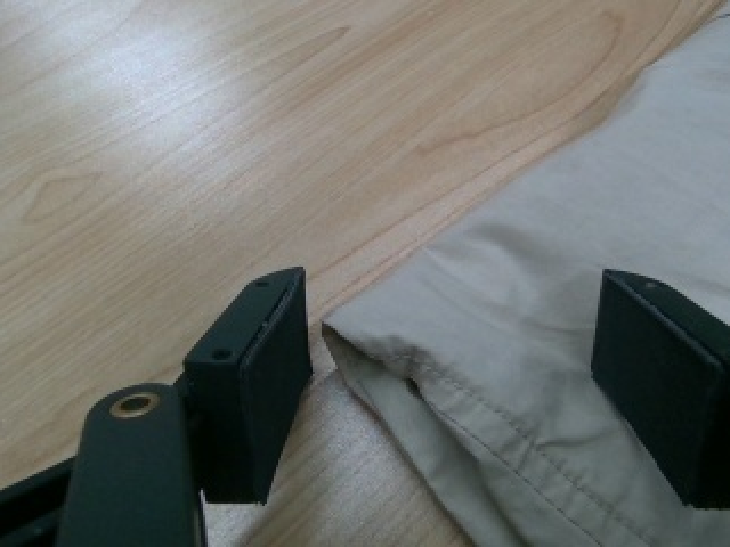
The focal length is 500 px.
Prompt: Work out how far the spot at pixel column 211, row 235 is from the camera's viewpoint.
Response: The spot at pixel column 211, row 235 sits about 12.6 cm away.

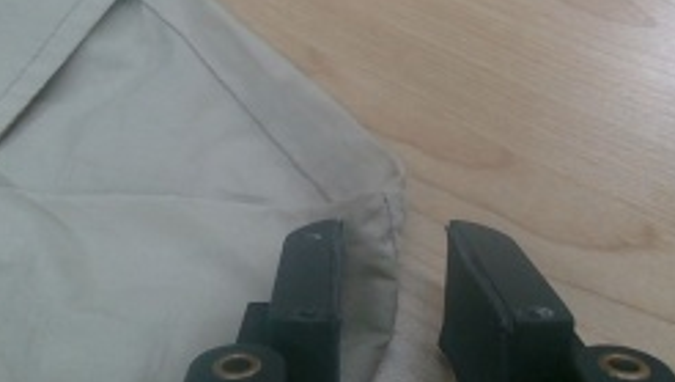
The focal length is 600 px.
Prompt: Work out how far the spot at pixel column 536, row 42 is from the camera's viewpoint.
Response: The spot at pixel column 536, row 42 sits about 14.9 cm away.

